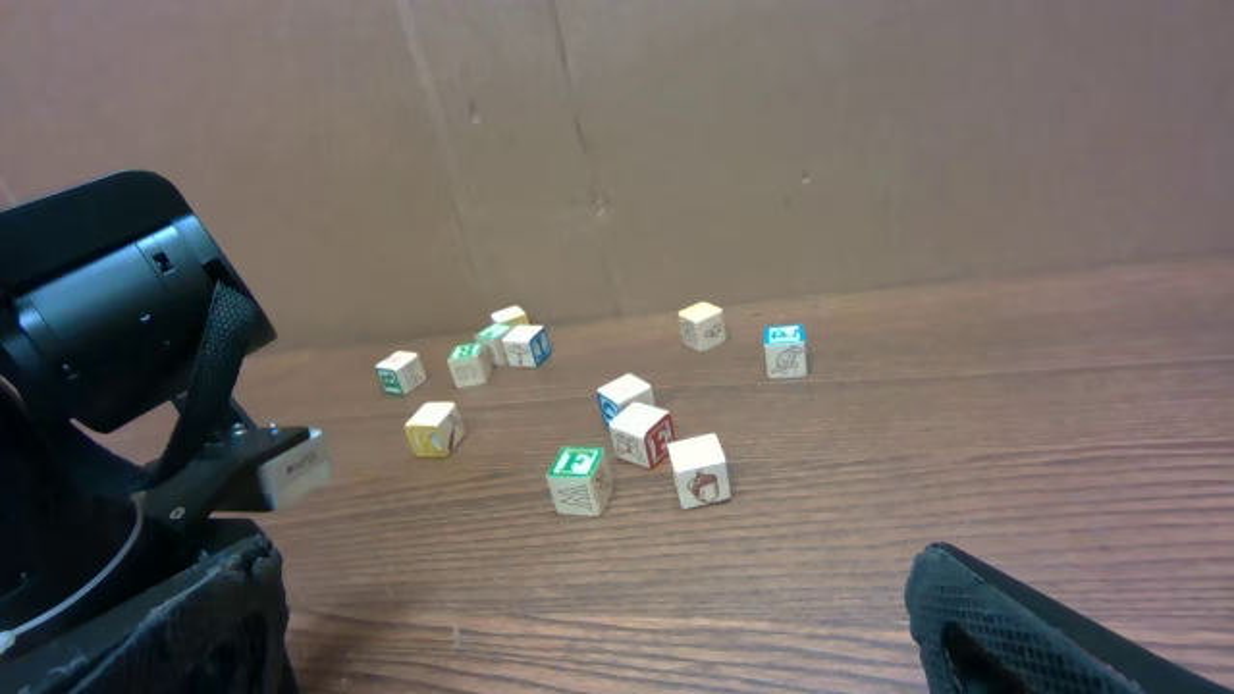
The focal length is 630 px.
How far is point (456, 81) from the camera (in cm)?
58.4
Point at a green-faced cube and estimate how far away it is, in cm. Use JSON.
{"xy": [400, 369], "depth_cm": 58.2}
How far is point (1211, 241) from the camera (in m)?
0.520
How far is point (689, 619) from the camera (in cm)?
30.5
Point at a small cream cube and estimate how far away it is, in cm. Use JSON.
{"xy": [704, 336], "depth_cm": 54.6}
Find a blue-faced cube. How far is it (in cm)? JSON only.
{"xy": [781, 336], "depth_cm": 47.9}
